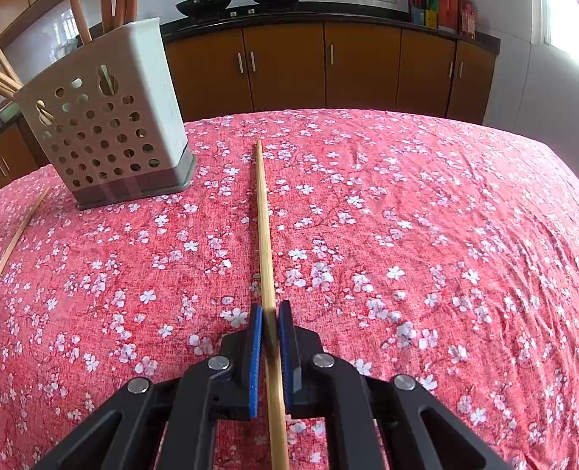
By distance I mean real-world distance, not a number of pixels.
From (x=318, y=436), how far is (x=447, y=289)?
0.354 ft

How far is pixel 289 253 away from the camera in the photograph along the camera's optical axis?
0.157 m

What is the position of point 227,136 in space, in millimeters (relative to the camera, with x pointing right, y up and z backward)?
(-66, 108, -266)

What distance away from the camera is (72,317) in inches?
4.88

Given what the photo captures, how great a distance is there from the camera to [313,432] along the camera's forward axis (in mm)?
89

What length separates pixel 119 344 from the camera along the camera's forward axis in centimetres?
11.6

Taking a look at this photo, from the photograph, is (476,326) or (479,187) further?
(479,187)

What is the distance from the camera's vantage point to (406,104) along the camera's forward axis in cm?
128.2

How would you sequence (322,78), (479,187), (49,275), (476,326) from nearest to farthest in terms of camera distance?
(476,326), (49,275), (479,187), (322,78)

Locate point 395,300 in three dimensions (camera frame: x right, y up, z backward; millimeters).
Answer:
(58, -35, -132)

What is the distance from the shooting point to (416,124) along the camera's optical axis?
0.954 ft

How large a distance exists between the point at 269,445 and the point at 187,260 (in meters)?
0.117

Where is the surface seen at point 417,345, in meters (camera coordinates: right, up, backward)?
(0.066, -0.055, -0.113)

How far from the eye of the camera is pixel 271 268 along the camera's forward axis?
0.143 m

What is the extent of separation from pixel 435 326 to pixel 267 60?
51.35 inches

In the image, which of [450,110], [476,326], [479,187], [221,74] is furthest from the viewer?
[450,110]

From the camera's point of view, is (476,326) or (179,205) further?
(179,205)

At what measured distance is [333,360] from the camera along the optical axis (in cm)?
7.4

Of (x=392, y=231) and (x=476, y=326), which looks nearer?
(x=476, y=326)

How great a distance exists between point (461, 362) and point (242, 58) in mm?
1334

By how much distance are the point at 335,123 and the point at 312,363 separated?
27.2cm

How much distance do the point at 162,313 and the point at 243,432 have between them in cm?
7.9

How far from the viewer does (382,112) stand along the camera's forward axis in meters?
0.314
